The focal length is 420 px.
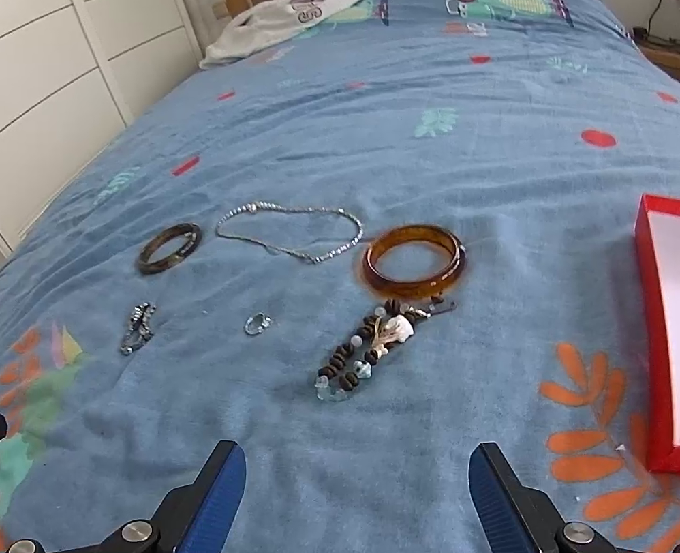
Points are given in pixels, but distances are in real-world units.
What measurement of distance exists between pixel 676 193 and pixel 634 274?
0.149 m

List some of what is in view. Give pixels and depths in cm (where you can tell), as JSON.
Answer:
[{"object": "silver chain necklace", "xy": [290, 231]}, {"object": "white garment", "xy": [280, 22], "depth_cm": 126.2}, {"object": "red box", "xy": [648, 352], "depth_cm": 20.5}, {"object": "silver bracelet", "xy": [137, 326]}, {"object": "dark brown bangle", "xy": [169, 248]}, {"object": "small ring", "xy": [257, 323]}]

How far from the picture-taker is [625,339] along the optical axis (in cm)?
21.7

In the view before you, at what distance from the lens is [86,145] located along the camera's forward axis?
127.5cm

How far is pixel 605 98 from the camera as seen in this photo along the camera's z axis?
0.508 metres

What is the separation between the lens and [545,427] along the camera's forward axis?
0.194 metres

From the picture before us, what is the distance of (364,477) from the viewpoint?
0.203 m

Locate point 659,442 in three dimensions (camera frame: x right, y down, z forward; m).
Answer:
(0.164, 0.078, 0.156)

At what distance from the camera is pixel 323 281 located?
31.7 cm

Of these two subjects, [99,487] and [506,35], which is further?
[506,35]

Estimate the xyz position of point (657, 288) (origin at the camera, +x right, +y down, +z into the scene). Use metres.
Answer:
(0.193, -0.001, 0.204)

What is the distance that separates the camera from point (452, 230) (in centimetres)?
32.6

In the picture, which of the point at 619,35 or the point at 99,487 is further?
the point at 619,35

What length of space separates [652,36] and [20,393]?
212.6cm

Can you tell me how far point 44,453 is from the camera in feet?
0.905

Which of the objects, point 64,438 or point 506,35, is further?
point 506,35

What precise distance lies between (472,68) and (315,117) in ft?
1.004

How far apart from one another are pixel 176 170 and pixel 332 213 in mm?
323
